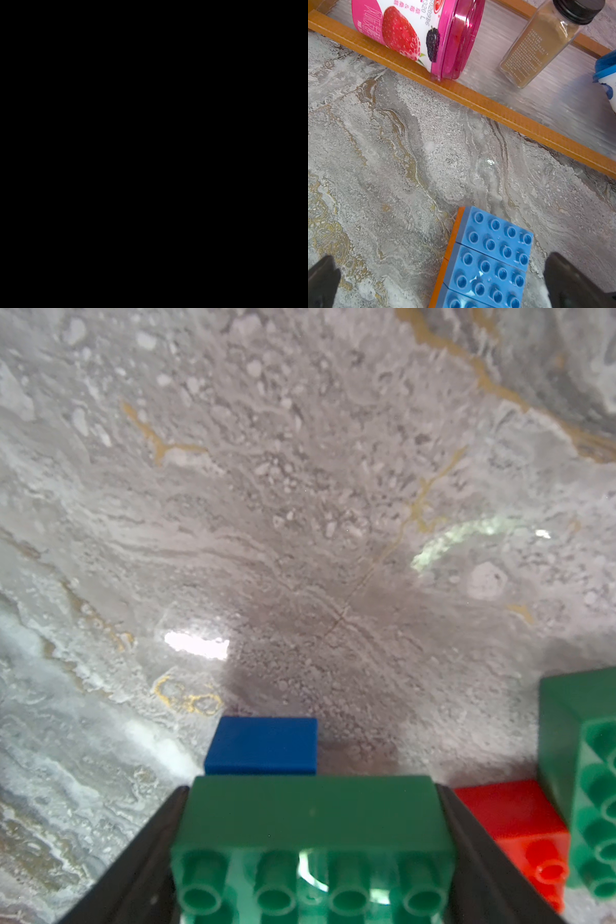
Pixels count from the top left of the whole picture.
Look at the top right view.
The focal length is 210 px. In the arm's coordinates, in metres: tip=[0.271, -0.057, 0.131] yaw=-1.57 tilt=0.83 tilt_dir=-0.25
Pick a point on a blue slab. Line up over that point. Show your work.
Blue slab: at (486, 268)
Going straight down, the gripper lands at: (409, 239)
Gap right in the image ≈ 0.060 m
Gap up in the image ≈ -0.019 m
Image right, in the arm's axes = (cos(yaw), sin(yaw)) = (cos(-1.57), sin(-1.57)) = (0.001, -1.000)
Image up, in the arm's axes = (-sin(yaw), cos(yaw)) = (1.000, 0.001)
Move = gap right · image right + gap up · image up = 0.060 · (0.001, -1.000) + (-0.019) · (1.000, 0.001) = (-0.019, -0.060) m
New position = tip + move = (0.271, -0.057) + (-0.019, -0.060) = (0.252, -0.117) m
Distance to move = √((-0.019)² + (-0.060)²) = 0.063 m
Lined up before the move (within 0.02 m)? 0.063 ≥ 0.02, so no
